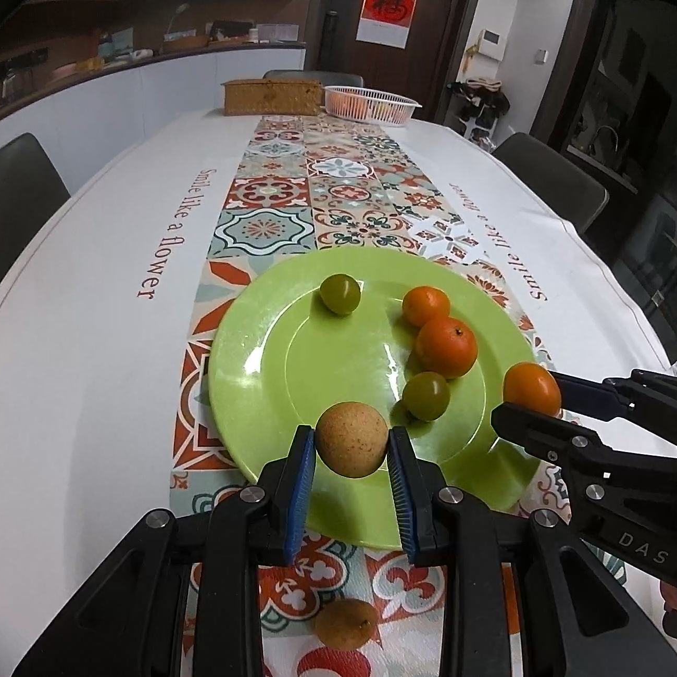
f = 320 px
<question>Is the tan round fruit at (350,433) over 0.01 m across?
1: No
2: Yes</question>
<answer>2</answer>
<question>Camera-relative depth: does the green plate at (283,358) move closer or farther to get to the wicker box at (246,97)?
1: farther
2: closer</question>
<answer>1</answer>
<question>Horizontal direction for moving the wicker box at (246,97) to the white basket at (359,104)? (left/right)
1: left
2: right</question>
<answer>2</answer>
<question>In the wrist camera image, which vertical direction is the white basket at (359,104) from the green plate at (283,358)? Choose down or up.
1: up
2: down</question>
<answer>1</answer>
<question>To get to the wicker box at (246,97), must the tan round fruit at (350,433) move right or left in the picture?
1: left
2: right</question>
<answer>1</answer>
<question>Suppose the white basket at (359,104) doesn't move. Would the green plate at (283,358) have to travel farther from the camera or closer to the camera to reach it?
1: closer
2: farther</question>
<answer>2</answer>
<question>With respect to the picture, does the tan round fruit at (350,433) head down or up to reach the wicker box at (246,97)?
1: up
2: down</question>
<answer>1</answer>
<question>Is the white basket at (359,104) farther from the camera than the tan round fruit at (350,433)? Choose farther if so, closer if not.
1: closer
2: farther</question>
<answer>2</answer>
